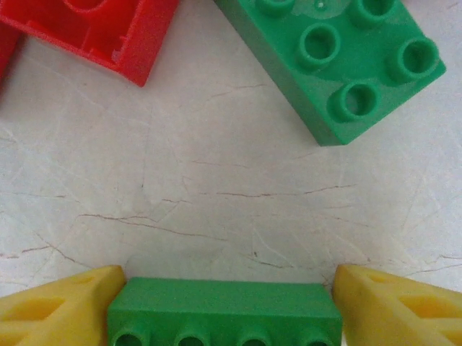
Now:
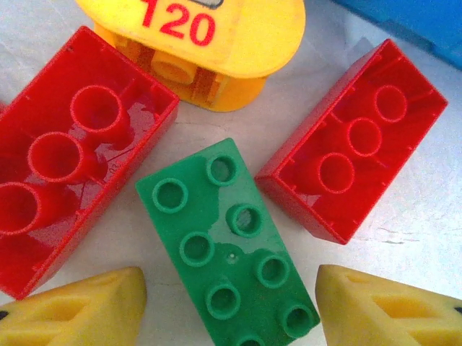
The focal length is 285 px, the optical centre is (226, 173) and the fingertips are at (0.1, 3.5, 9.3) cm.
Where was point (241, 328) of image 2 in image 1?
[345, 78]
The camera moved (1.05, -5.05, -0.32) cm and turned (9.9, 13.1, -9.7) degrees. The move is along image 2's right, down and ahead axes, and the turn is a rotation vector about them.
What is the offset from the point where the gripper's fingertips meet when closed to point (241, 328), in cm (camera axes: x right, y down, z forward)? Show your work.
Match in image 1: (345, 78)
Lens distortion: small
With the camera's turn undone = (345, 78) rotated by (-9.9, -13.1, 9.7) degrees = (280, 148)
Shift in y = 148 − 328 = -180 px
Pixels from centre = 148 − 173 = -25 px
Depth = (focal length × move down − pixels from centre × move ahead) / shift = (285 × (-5.05) − (-25) × (-0.32)) / (-180) = (-1439.25 − 8) / (-180) = -1447.25 / (-180) = 8.0 cm
Right of the camera = (x − centre x) × depth / focal length = (241 − 226) × 8.0 / 285 = 0.4 cm
Down from the camera = (y − centre y) × depth / focal length = (328 − 173) × 8.0 / 285 = 4.4 cm
From the fingertips = (right, down, depth) − fingertips = (0.4, 4.4, 8.0) − (0.1, 3.5, 9.3) = (0.3, 0.9, -1.3) cm
Between the fingers? yes
